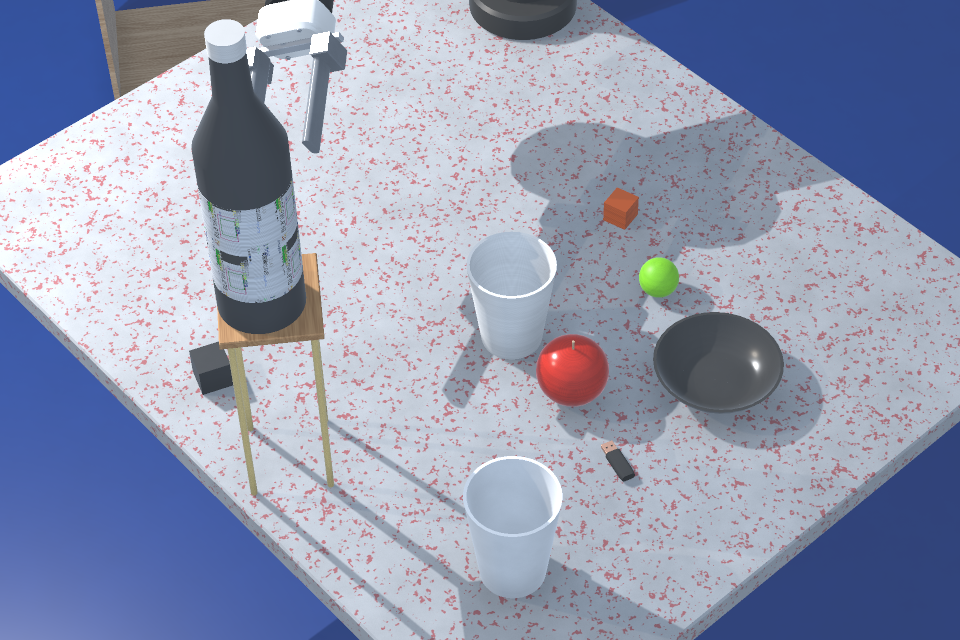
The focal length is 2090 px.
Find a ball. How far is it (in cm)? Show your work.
Location: (659, 277)
Opposite edges: (659, 257), (659, 297)
Apparent span = 297 − 257 = 40 px
Physical span ≈ 3.9 cm
Depth = focal length × physical span / apparent span = 2090 × 3.9 / 40 = 203.8 cm
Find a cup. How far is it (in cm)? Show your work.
Location: (511, 276)
Opposite edges: (493, 354), (518, 232)
Apparent span = √((518 − 493)² + (354 − 232)²) = 125 px
Physical span ≈ 12.1 cm
Depth = focal length × physical span / apparent span = 2090 × 12.1 / 125 = 202.3 cm
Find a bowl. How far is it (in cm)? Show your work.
Location: (718, 362)
Opposite edges: (653, 363), (783, 363)
Apparent span = 783 − 653 = 130 px
Physical span ≈ 12.3 cm
Depth = focal length × physical span / apparent span = 2090 × 12.3 / 130 = 197.7 cm
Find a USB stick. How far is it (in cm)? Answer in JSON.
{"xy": [618, 461], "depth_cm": 193.3}
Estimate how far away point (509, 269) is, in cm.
202.3
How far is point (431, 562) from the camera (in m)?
1.873
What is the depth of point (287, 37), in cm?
195.7
